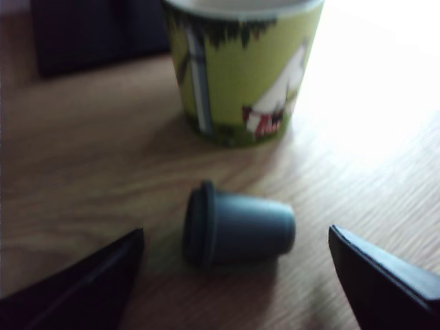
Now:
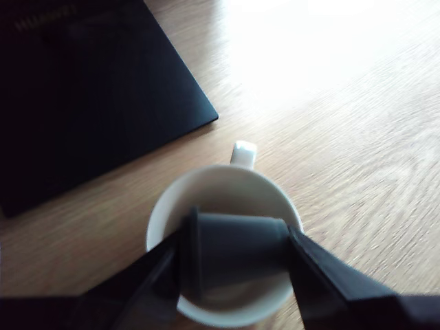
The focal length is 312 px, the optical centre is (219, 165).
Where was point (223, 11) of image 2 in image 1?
out of view
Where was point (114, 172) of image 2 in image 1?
[145, 60]
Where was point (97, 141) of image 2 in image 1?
[134, 38]
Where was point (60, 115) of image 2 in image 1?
[107, 25]
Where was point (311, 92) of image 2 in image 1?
[340, 23]
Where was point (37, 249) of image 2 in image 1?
[59, 99]
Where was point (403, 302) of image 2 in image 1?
on the gripper
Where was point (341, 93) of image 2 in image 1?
[371, 23]
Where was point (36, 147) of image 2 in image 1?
[81, 39]
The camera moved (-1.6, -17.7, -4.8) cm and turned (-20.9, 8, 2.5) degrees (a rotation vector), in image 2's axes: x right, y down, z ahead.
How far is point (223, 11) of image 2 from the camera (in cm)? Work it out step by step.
Match in image 1: out of view, so can't triangulate
Estimated depth ≈ 33.1 cm
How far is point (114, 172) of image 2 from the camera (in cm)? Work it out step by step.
Match in image 1: (145, 60)
Lens distortion: small
Corrected for the turn = (145, 60) rotated by (20.9, -8, -2.5) degrees = (64, -97)
Parallax in y = -97 − 172 = -269 px
Pixels from centre = -97 − 165 = -262 px
Depth = (focal length × move down − pixels from centre × move ahead) / parallax = (312 × (-17.7) − (-262) × (-4.8)) / (-269) = (-5522.4 − 1257.6) / (-269) = -6780 / (-269) = 25.2 cm
